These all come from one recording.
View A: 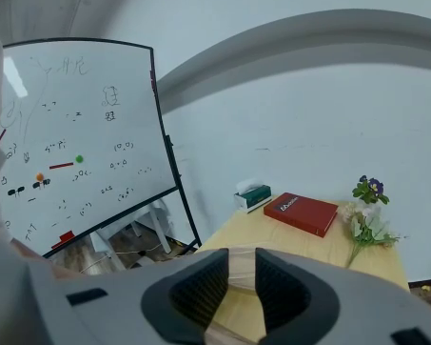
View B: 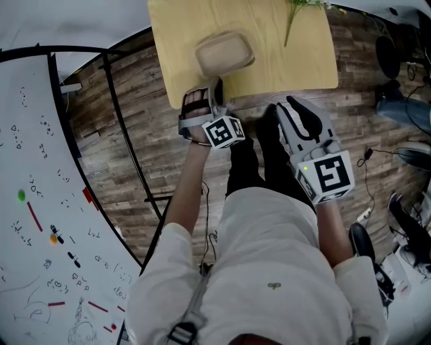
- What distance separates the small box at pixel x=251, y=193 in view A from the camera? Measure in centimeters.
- Around 58.7 cm
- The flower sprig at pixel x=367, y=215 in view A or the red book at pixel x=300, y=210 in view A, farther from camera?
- The red book
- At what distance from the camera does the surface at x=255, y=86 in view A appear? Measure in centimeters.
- Around 58.5 cm
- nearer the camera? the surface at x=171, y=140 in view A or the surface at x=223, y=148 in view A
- The surface at x=223, y=148 in view A
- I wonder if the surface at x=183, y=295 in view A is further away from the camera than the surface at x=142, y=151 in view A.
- No
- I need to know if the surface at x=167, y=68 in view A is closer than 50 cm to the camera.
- No
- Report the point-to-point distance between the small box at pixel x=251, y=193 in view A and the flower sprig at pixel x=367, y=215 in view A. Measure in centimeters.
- Around 42.7 cm
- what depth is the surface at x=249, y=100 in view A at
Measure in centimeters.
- Around 62.2 cm
